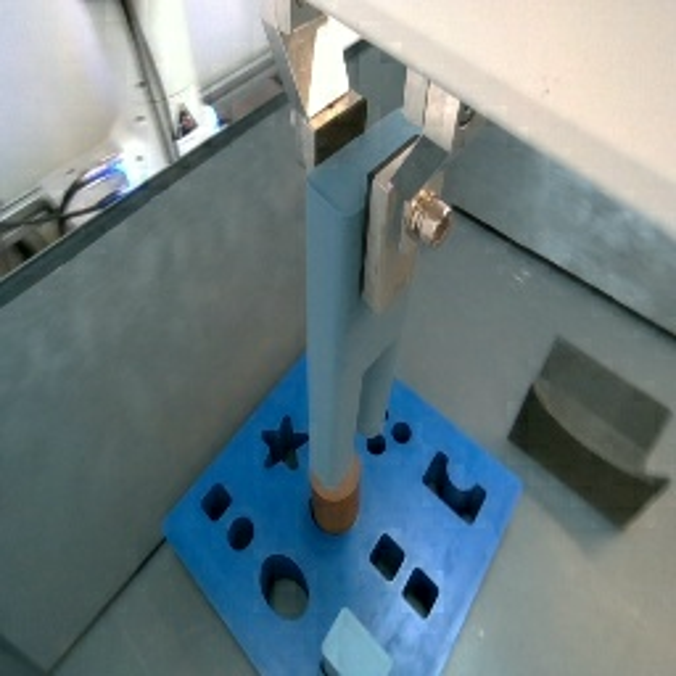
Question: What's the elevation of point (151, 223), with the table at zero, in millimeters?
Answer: 148 millimeters.

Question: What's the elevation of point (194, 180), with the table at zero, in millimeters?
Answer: 153 millimeters.

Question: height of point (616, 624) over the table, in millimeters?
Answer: 0 millimeters.

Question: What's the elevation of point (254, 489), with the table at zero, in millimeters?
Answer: 47 millimeters.

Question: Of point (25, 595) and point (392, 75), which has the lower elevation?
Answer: Point (25, 595).

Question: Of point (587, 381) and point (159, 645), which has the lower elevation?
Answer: Point (159, 645).

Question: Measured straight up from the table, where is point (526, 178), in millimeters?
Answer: 53 millimeters.

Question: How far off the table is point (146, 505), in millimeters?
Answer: 23 millimeters.

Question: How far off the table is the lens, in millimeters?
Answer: 398 millimeters.

